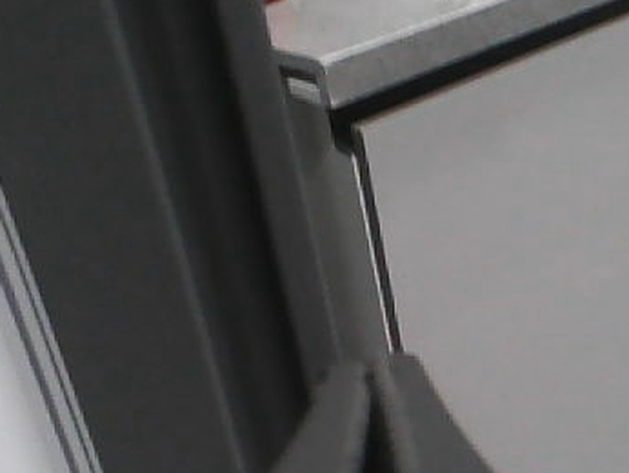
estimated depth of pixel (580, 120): 884 mm
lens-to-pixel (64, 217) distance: 234 mm
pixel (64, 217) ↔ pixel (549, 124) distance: 712 mm
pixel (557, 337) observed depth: 934 mm
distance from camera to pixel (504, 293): 896 mm
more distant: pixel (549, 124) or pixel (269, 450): Pixel (549, 124)
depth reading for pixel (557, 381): 947 mm
